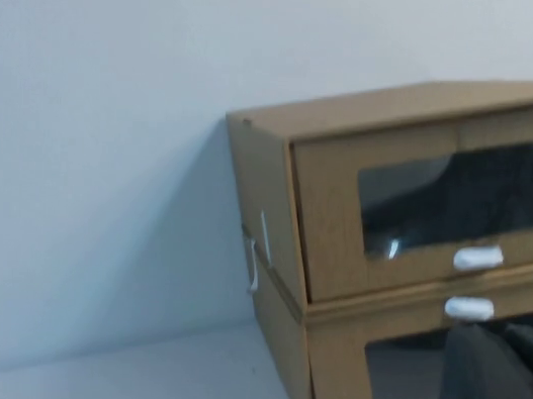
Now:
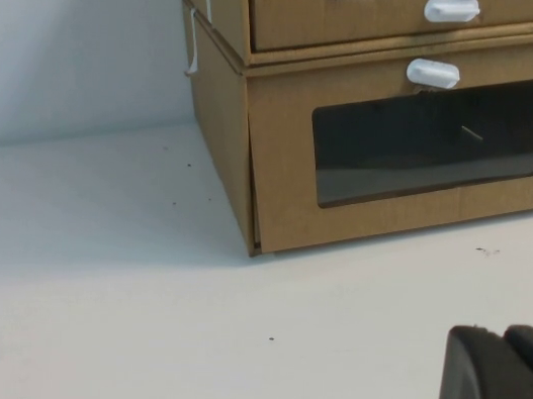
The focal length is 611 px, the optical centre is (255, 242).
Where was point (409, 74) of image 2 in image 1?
[447, 310]
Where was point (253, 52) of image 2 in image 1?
[309, 303]
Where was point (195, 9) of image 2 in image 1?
[255, 241]
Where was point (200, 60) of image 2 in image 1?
[260, 283]
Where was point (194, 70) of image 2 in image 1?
[255, 287]
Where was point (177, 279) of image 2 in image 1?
out of view
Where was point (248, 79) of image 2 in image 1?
[306, 326]
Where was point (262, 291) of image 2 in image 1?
out of view
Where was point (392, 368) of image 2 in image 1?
out of view
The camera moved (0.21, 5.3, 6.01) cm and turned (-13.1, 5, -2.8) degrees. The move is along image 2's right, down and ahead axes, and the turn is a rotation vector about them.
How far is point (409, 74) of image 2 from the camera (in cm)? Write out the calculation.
Same point in image 1: (447, 310)
Lens distortion: small
Corrected for the turn = (447, 310) rotated by (13.1, -5, 2.8) degrees = (389, 178)
Disparity in y = 178 − 74 = 104 px
Pixels from centre = 178 − 242 = -64 px
Depth = (focal length × move down − pixels from centre × move ahead) / disparity = (611 × 5.3 − (-64) × 6.01) / 104 = (3238.3 − (-384.64)) / 104 = 3622.94 / 104 = 34.8 cm
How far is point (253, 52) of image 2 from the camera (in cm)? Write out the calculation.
Same point in image 1: (309, 303)
Lens distortion: small
Corrected for the turn = (309, 303) rotated by (13.1, -5, 2.8) degrees = (256, 164)
Disparity in y = 164 − 52 = 112 px
Pixels from centre = 164 − 242 = -78 px
Depth = (focal length × move down − pixels from centre × move ahead) / disparity = (611 × 5.3 − (-78) × 6.01) / 112 = (3238.3 − (-468.78)) / 112 = 3707.08 / 112 = 33.1 cm
